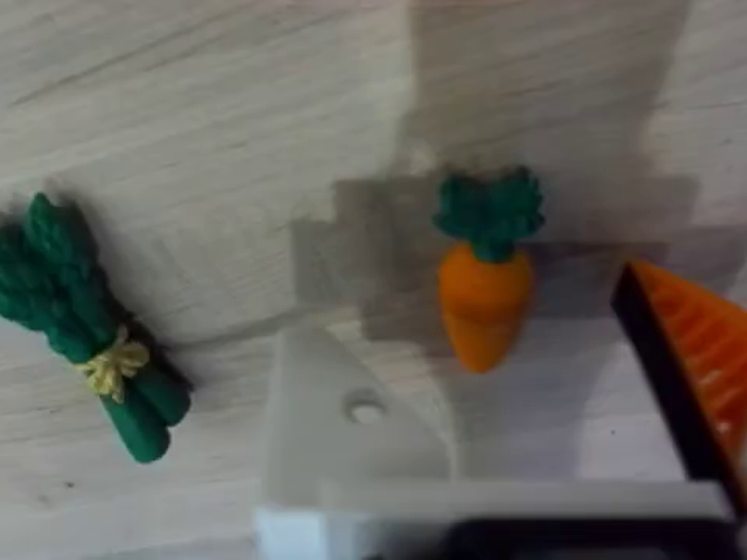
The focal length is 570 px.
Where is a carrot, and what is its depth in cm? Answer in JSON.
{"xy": [487, 217], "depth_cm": 16.2}
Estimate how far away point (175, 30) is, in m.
0.153
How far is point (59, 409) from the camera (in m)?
0.223
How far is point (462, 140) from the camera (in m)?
0.170
